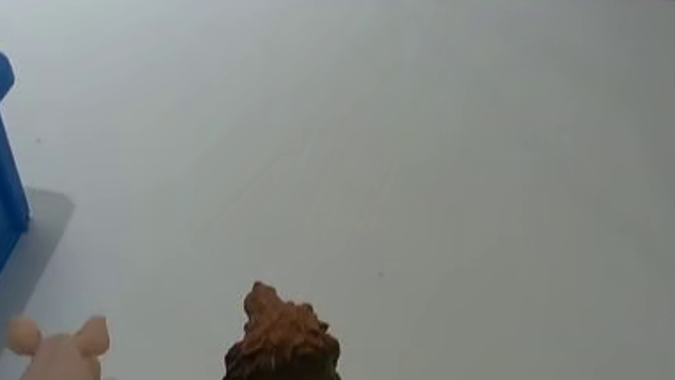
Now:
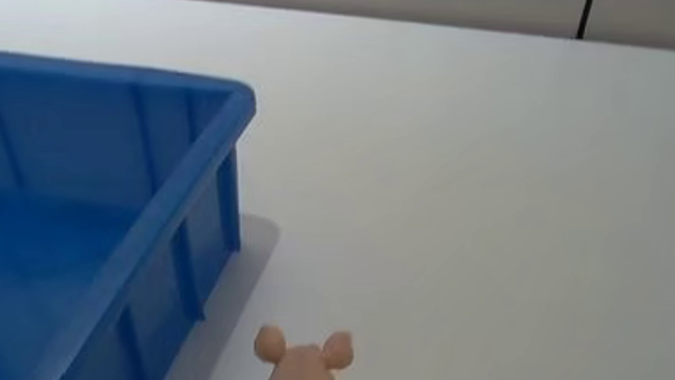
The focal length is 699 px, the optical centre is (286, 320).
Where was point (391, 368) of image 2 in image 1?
[183, 340]
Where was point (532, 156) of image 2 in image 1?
[339, 104]
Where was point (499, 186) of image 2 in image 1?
[303, 138]
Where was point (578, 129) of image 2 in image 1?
[386, 73]
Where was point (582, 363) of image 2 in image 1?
[375, 314]
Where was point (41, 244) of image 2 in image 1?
out of view
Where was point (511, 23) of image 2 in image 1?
out of view
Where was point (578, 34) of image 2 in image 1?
out of view
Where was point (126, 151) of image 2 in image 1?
out of view
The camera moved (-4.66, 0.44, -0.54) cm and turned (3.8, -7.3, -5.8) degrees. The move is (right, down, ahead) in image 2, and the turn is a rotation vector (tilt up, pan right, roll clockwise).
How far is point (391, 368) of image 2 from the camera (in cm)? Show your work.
In image 1: (183, 340)
Lens distortion: small
Without the rotation = (183, 340) rotated by (-3.8, 7.3, 5.8) degrees = (269, 380)
Parallax in x = 269 - 391 = -122 px
Pixels from centre = 269 - 286 = -17 px
Depth = (focal length * move right - pixels from centre * move ahead) / parallax = (699 * (-4.66) - (-17) * (-0.54)) / (-122) = (-3257.34 - 9.18) / (-122) = -3266.52 / (-122) = 26.8 cm
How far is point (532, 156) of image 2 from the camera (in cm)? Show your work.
In image 1: (339, 104)
Lens distortion: small
Without the rotation = (339, 104) rotated by (-3.8, 7.3, 5.8) degrees = (448, 161)
Parallax in x = 448 - 532 = -84 px
Pixels from centre = 448 - 286 = 162 px
Depth = (focal length * move right - pixels from centre * move ahead) / parallax = (699 * (-4.66) - 162 * (-0.54)) / (-84) = (-3257.34 - (-87.48)) / (-84) = -3169.86 / (-84) = 37.7 cm
